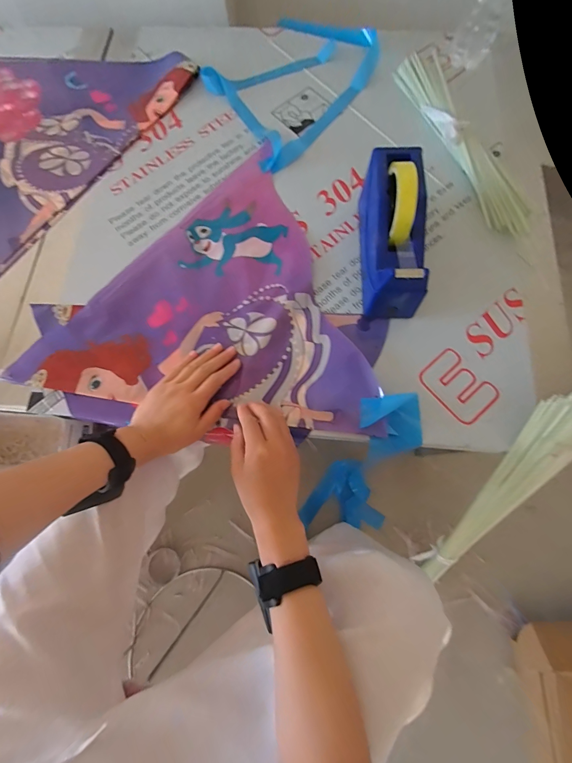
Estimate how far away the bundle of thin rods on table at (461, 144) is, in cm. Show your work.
Opposite edges: (410, 55), (515, 235)
Physical span ≈ 34.2 cm
Apparent span = √((515 - 410)² + (235 - 55)²) = 208 px
Focal length ≈ 320 px
Distance = focal length · physical span / apparent span = 320 · 34.2 / 208 = 52.6 cm
